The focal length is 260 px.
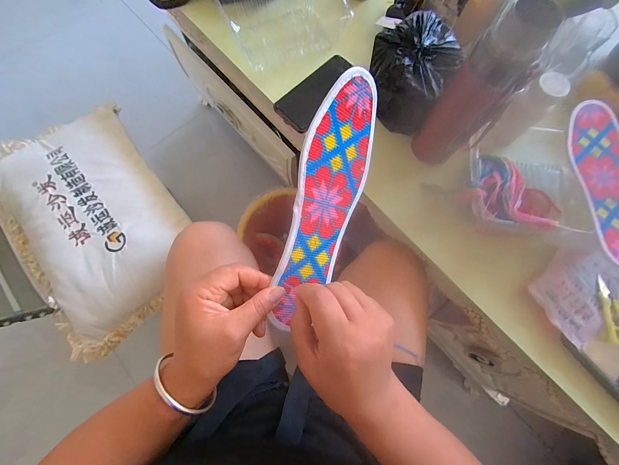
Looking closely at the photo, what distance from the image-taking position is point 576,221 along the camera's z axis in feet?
1.37

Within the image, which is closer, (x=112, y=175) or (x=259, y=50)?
(x=259, y=50)

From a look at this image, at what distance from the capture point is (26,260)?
543 millimetres

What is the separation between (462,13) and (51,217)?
879 millimetres

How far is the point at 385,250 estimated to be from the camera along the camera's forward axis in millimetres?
442

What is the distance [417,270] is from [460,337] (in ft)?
1.00

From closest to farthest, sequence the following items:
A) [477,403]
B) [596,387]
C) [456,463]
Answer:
[456,463], [596,387], [477,403]

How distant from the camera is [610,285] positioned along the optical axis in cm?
37.5

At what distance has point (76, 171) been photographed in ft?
1.85

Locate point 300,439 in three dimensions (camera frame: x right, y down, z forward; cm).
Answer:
(-1.1, 24.5, 31.1)

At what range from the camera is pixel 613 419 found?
13.79 inches

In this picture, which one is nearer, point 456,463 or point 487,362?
point 456,463

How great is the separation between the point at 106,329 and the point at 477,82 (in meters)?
0.73

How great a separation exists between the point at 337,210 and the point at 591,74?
1.811ft

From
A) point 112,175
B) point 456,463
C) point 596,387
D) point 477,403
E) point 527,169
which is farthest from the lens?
point 477,403

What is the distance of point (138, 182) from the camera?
558mm

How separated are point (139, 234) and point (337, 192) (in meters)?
0.47

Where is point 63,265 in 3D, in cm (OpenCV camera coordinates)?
(-48.2, 6.4, 51.4)

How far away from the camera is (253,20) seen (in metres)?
0.52

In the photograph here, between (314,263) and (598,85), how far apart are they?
0.59 metres

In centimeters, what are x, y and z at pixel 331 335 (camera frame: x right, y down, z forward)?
(1.5, 7.3, 18.7)

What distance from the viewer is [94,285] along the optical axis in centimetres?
51.1

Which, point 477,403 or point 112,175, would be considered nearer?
point 112,175
